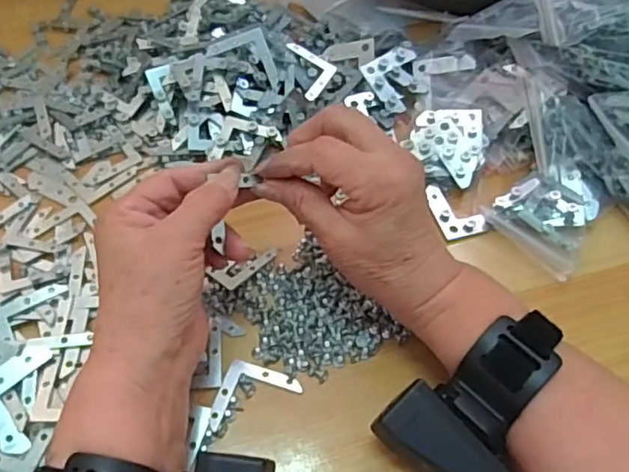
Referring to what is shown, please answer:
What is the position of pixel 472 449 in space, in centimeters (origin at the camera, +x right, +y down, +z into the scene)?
(7.5, 10.1, 28.4)

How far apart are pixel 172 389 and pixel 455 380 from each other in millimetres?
140

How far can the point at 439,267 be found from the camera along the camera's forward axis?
12.14 inches

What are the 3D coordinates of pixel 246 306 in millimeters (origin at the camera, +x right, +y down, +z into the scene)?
(-41, 42, 359)

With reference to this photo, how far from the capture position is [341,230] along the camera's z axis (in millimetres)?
303

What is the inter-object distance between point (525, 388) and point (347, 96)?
0.858ft

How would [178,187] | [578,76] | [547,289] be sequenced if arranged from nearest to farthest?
[178,187] < [547,289] < [578,76]

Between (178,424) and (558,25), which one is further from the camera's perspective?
(558,25)

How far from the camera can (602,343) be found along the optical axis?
368mm

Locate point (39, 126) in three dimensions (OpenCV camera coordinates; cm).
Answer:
(-19.8, -7.9, 43.1)

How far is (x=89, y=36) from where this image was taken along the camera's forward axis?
48.8 centimetres

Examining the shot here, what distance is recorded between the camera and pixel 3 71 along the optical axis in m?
0.468

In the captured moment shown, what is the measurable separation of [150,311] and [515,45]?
0.321 m

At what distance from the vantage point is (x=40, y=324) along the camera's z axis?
34.5cm

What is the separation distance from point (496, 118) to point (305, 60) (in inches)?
5.87

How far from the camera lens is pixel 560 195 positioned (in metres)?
0.396

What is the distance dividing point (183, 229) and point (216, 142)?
152 mm

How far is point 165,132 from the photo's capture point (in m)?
0.432

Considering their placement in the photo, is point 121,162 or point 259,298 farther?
point 121,162

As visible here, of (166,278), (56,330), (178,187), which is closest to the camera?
(166,278)

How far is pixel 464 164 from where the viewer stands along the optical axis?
41.5 centimetres

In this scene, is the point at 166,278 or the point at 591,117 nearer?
the point at 166,278

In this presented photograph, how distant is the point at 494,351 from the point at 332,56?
0.957 ft
